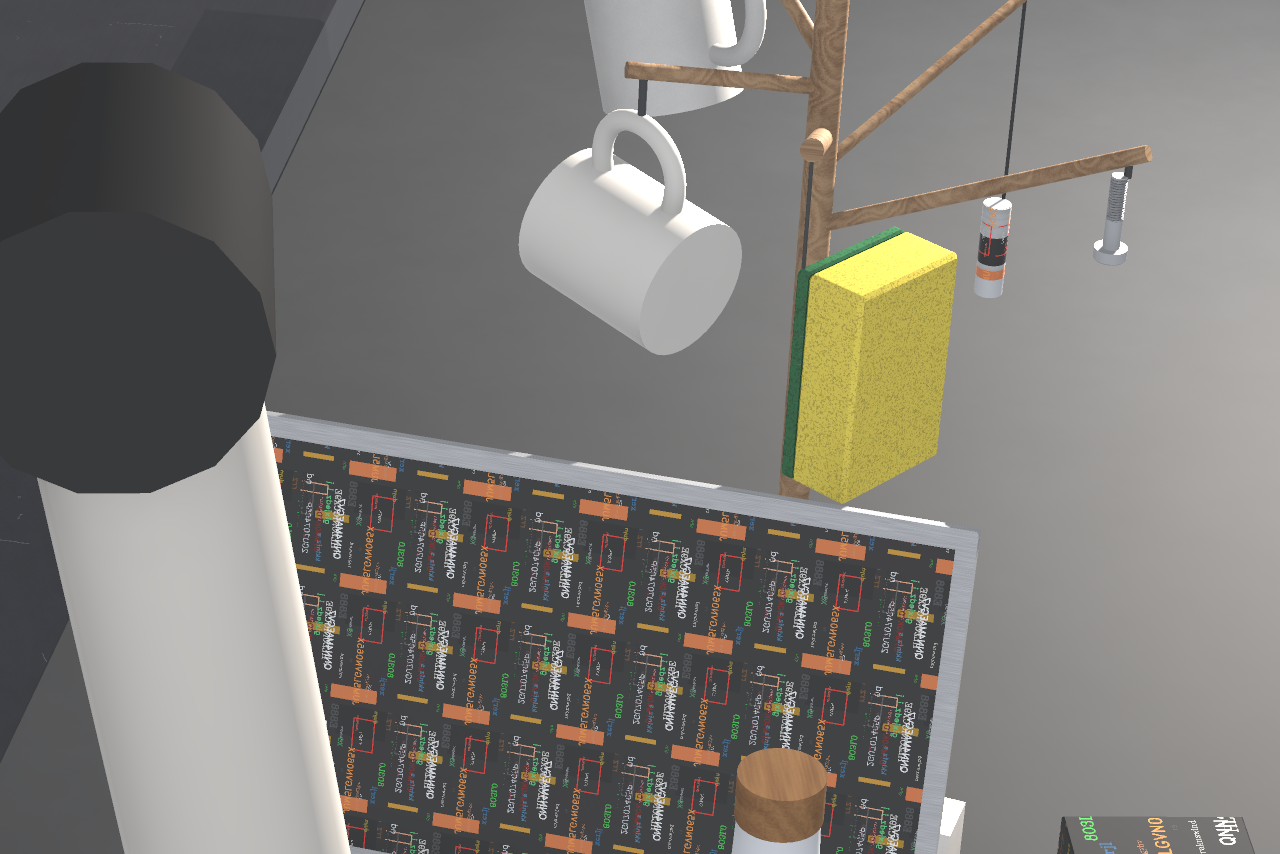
What's the distance to the mug near 631,241 from the camera position?
[1] 1.57 m
[2] 2.46 m
[3] 1.00 m
[4] 0.64 m
Answer: 1
Which sits in front relative to the camera, the sponge near 868,363 or the surface at 191,316?
[1] the surface at 191,316
[2] the sponge near 868,363
Answer: 1
Need depth of the battery near 992,247 from the camera.
[1] 1.06 m
[2] 1.74 m
Answer: 2
I need to know which of the bolt near 1113,224 and the surface at 122,330 is farther from the camera.
[1] the bolt near 1113,224
[2] the surface at 122,330
Answer: 1
what depth is the surface at 346,14 at
[1] 1.88 m
[2] 1.21 m
[3] 2.90 m
Answer: 3
Compute the depth of the surface at 461,802 in camera coordinates.
[1] 0.44 m
[2] 0.82 m
[3] 0.23 m
[4] 1.56 m
Answer: 4
Camera distance of the surface at 389,590?
[1] 1.54 m
[2] 2.59 m
Answer: 1
